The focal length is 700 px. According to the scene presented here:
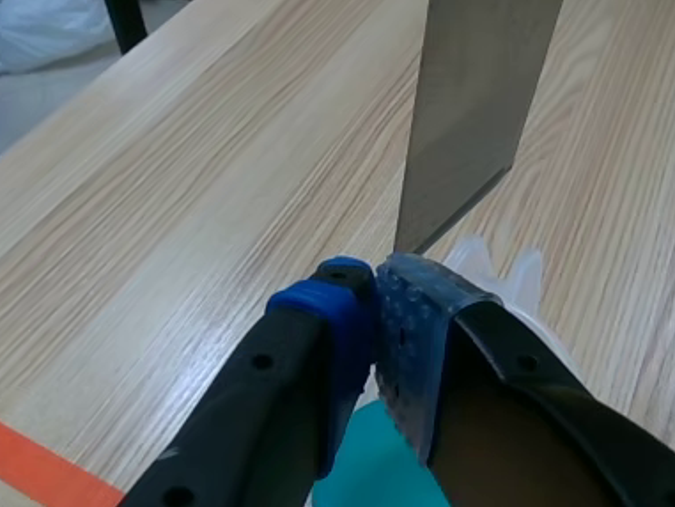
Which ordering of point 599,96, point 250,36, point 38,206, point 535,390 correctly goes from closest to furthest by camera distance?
point 535,390 → point 38,206 → point 599,96 → point 250,36

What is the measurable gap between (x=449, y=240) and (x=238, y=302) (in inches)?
4.53

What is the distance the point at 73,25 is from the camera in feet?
6.296

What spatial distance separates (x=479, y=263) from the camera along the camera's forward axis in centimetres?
25.7

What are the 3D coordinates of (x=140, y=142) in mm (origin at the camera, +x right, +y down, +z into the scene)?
(-128, -72, 452)

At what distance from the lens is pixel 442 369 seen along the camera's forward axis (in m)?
0.094

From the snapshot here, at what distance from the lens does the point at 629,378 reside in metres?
0.304

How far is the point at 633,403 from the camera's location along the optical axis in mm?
296

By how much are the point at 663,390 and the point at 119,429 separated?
23.7 centimetres

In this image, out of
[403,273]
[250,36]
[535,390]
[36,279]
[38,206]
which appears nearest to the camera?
[535,390]

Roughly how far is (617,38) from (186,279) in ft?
1.133

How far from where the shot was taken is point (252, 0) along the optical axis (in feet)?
1.888

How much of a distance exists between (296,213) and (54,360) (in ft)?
0.491

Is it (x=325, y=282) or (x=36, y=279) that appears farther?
(x=36, y=279)

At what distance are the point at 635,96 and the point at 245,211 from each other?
10.13 inches

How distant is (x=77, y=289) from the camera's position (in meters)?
0.367

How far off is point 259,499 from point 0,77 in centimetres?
219.5

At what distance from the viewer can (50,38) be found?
192.8 centimetres

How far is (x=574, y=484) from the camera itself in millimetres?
71

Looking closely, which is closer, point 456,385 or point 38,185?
point 456,385

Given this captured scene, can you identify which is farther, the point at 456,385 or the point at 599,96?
the point at 599,96

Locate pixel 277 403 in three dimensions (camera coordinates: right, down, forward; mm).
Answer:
(-7, 17, 78)

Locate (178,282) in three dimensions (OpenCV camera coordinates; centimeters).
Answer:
(-8.4, 1.5, 36.5)
